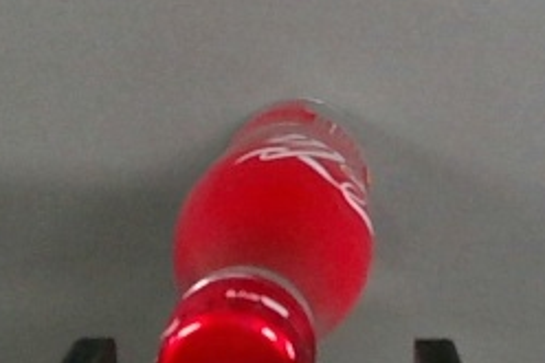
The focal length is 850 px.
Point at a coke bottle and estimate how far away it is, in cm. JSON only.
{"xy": [275, 234], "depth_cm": 18.3}
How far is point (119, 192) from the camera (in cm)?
32.9
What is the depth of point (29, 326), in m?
0.336
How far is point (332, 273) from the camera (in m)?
0.191
